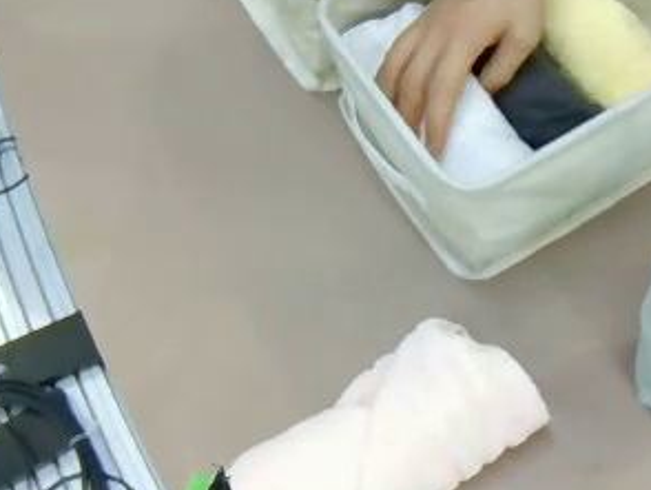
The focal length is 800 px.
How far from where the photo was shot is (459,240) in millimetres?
569

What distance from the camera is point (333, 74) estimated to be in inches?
27.87

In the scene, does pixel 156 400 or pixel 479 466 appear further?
pixel 156 400

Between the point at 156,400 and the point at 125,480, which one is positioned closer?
the point at 156,400

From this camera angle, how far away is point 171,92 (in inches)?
29.72

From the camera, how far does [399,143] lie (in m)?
0.55

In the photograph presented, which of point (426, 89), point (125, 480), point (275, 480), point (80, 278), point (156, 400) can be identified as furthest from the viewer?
point (125, 480)

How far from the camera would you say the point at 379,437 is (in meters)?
0.50

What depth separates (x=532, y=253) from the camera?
0.62m

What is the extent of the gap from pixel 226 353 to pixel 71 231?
0.641 feet

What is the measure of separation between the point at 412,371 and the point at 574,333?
146 millimetres

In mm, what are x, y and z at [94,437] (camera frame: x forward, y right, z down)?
(776, -238, 190)

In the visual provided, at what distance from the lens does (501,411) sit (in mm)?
512

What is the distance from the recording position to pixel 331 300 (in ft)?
2.08

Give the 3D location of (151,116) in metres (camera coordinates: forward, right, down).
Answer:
(0.746, -0.167, -0.120)

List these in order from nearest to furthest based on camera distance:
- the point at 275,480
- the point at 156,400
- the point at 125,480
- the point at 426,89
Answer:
the point at 275,480 < the point at 426,89 < the point at 156,400 < the point at 125,480

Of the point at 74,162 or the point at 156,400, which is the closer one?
the point at 156,400

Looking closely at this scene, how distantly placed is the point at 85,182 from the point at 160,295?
145 millimetres

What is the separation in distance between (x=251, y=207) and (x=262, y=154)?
0.05 meters

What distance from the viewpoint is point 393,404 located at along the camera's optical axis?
20.19 inches

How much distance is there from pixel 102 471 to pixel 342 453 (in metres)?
0.35

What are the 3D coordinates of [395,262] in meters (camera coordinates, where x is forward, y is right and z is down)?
(0.639, 0.055, 0.014)

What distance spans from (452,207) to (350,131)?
195 millimetres
